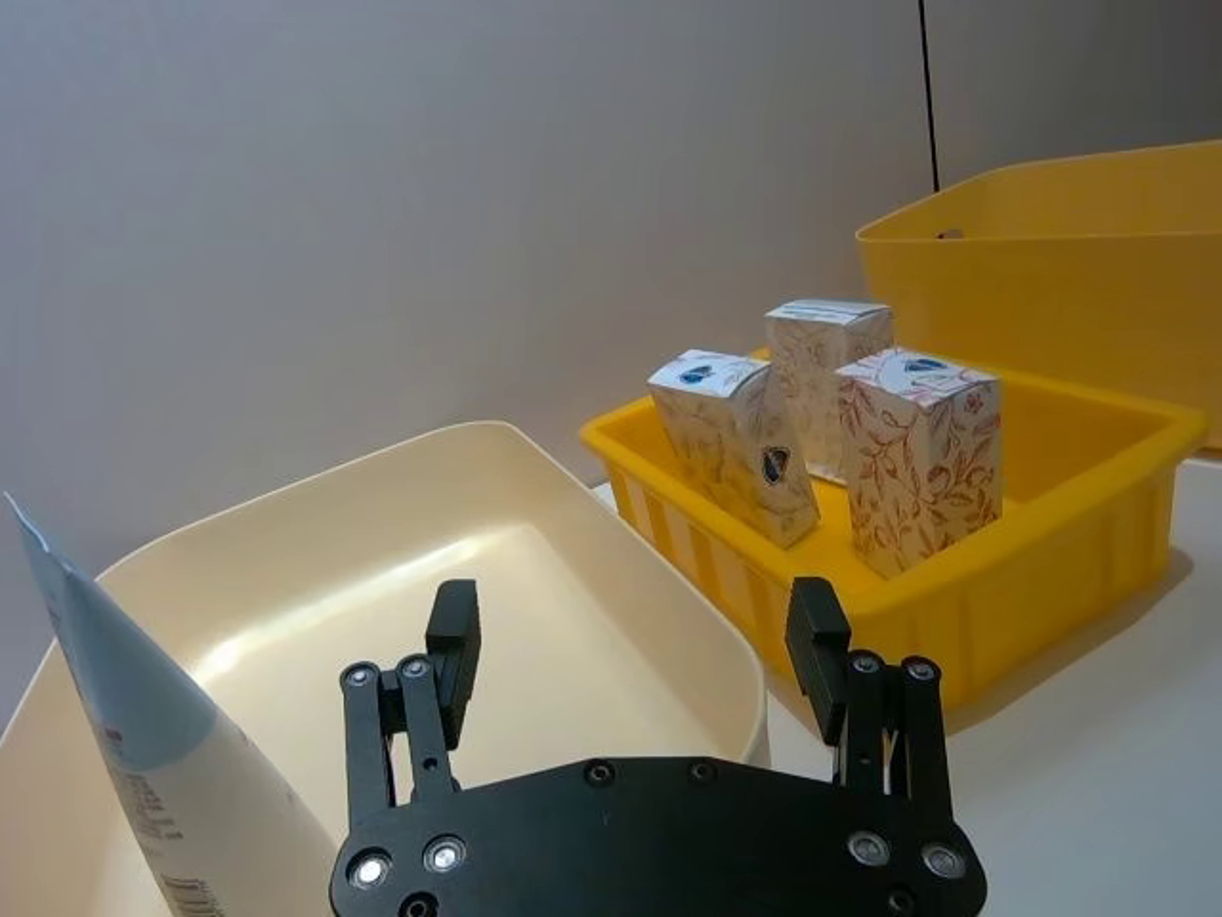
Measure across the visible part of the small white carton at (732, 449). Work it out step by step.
Real size ≈ 6.1 cm
Edges: (683, 468), (790, 428)
Apparent size = √((790 − 683)² + (468 − 428)²) = 114 px
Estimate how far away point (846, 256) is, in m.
0.559
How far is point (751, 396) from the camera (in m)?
0.350
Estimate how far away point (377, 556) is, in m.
0.471
